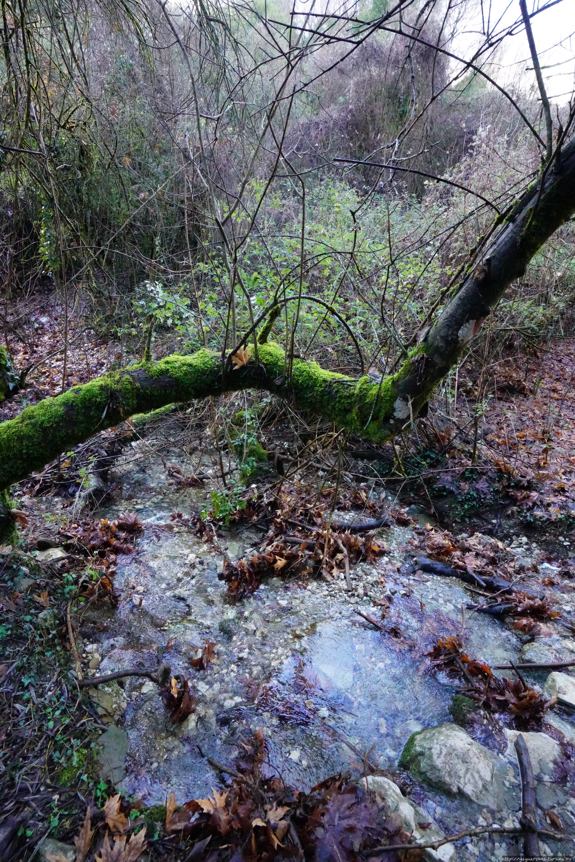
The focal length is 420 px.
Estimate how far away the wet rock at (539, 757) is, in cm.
223.0
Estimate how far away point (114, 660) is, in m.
2.672
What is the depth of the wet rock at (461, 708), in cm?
251.8
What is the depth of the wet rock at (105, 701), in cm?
242.8
